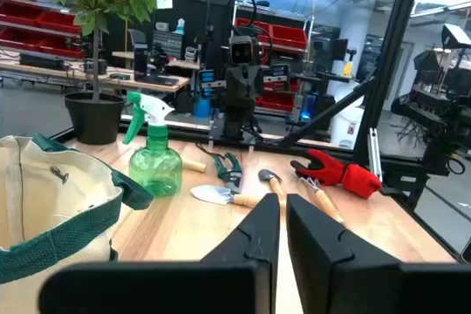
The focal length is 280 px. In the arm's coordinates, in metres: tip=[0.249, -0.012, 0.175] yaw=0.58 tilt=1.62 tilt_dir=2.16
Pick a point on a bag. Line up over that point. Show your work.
Bag: pixel (52, 194)
Where the gripper would land: below the image
Gap right in the image ~ -0.189 m
Gap up in the image ~ 0.138 m
Image right, in the arm's axes = (cos(yaw), sin(yaw)) = (cos(0.58), sin(0.58)) = (0.836, 0.548)
Image up, in the arm's axes = (-sin(yaw), cos(yaw)) = (-0.548, 0.836)
Move = gap right * image right + gap up * image up = -0.189 * (0.836, 0.548) + 0.138 * (-0.548, 0.836) = (-0.234, 0.012) m
Goal = tip + move = (0.249, -0.012) + (-0.234, 0.012) = (0.015, 0.000) m
Distance to move = sqrt((-0.234)**2 + 0.012**2) = 0.234 m
Lined up to begin with (within 0.02 m)? 0.234 >= 0.02, so no
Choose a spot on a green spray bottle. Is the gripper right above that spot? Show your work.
Green spray bottle: pixel (155, 161)
Where the gripper would land: below the image
Gap right in the image ~ -0.160 m
Gap up in the image ~ 0.333 m
Image right, in the arm's axes = (cos(yaw), sin(yaw)) = (cos(0.58), sin(0.58)) = (0.836, 0.548)
Image up, in the arm's axes = (-sin(yaw), cos(yaw)) = (-0.548, 0.836)
Move = gap right * image right + gap up * image up = -0.160 * (0.836, 0.548) + 0.333 * (-0.548, 0.836) = (-0.316, 0.191) m
Goal = tip + move = (0.249, -0.012) + (-0.316, 0.191) = (-0.067, 0.179) m
Distance to move = sqrt((-0.316)**2 + 0.191**2) = 0.369 m
Lined up (within 0.02 m)? 0.369 >= 0.02, so no
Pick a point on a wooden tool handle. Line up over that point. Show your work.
Wooden tool handle: pixel (326, 203)
Where the gripper would land: below the image
Gap right in the image ~ 0.137 m
Gap up in the image ~ 0.359 m
Image right, in the arm's axes = (cos(yaw), sin(yaw)) = (cos(0.58), sin(0.58)) = (0.836, 0.548)
Image up, in the arm's axes = (-sin(yaw), cos(yaw)) = (-0.548, 0.836)
Move = gap right * image right + gap up * image up = 0.137 * (0.836, 0.548) + 0.359 * (-0.548, 0.836) = (-0.082, 0.375) m
Goal = tip + move = (0.249, -0.012) + (-0.082, 0.375) = (0.167, 0.363) m
Distance to move = sqrt((-0.082)**2 + 0.375**2) = 0.384 m
Lined up to begin with (within 0.02 m)? 0.384 >= 0.02, so no
